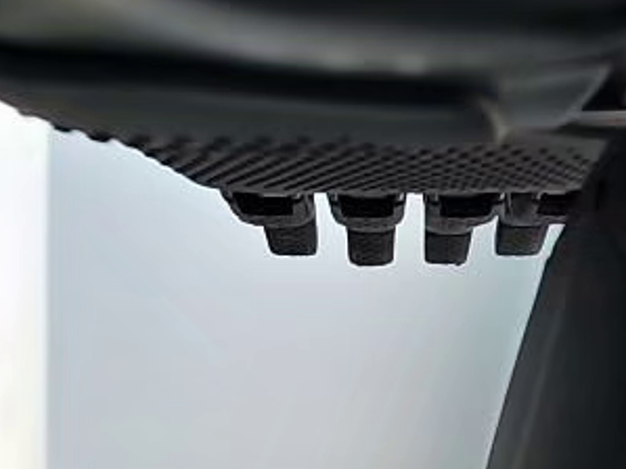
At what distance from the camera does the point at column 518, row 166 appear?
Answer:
The point at column 518, row 166 sits about 7.0 centimeters away.
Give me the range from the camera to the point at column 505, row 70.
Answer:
Somewhere near 5.1 centimeters.
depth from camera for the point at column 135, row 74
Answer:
5.7 centimeters from the camera.
